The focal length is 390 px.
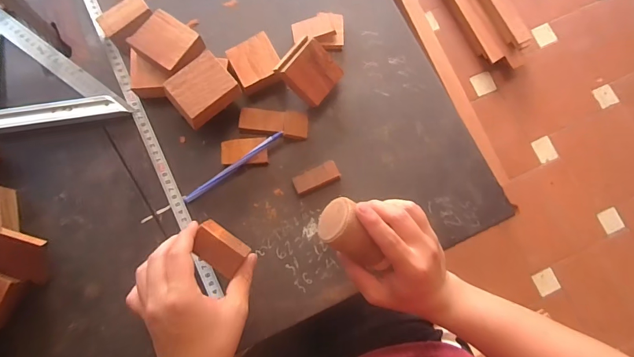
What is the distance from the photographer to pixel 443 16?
4.687ft

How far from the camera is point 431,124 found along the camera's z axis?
0.48 m

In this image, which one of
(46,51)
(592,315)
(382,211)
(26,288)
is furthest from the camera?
(592,315)

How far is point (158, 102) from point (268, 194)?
0.19 meters

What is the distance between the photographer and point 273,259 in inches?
17.50

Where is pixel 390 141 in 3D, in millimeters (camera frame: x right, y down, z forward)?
(89, -46, 471)

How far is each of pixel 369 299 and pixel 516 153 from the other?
3.769ft

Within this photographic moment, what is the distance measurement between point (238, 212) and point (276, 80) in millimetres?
165

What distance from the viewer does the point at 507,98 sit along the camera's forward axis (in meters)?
1.39

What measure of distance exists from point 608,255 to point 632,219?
0.498 ft

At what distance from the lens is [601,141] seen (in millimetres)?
1376

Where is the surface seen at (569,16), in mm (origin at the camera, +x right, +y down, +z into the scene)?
(954, -611, 1456)

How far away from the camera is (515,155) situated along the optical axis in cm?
133.7

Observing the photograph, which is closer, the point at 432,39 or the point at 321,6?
the point at 321,6

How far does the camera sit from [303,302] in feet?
1.42

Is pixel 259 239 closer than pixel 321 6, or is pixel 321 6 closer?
pixel 259 239

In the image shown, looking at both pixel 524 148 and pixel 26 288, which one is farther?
pixel 524 148

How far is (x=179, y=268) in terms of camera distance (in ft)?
1.12

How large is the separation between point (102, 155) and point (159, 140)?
71mm

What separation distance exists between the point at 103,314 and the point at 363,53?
1.433ft

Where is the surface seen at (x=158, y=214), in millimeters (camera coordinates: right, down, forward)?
(-186, 42, 453)

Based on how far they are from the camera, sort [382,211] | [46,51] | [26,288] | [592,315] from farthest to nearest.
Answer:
1. [592,315]
2. [46,51]
3. [26,288]
4. [382,211]

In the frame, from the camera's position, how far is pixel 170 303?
326 mm
